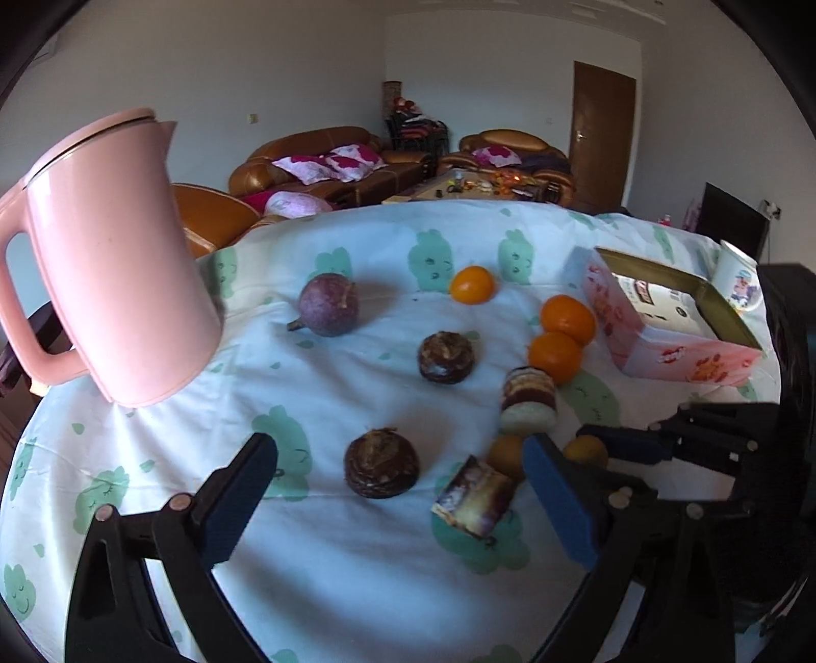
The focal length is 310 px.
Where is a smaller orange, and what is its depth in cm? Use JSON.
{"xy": [472, 286], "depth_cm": 26.3}
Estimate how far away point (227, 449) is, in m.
0.16
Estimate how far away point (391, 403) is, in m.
0.19
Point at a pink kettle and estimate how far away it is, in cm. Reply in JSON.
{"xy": [146, 302], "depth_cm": 16.5}
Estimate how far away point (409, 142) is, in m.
3.35
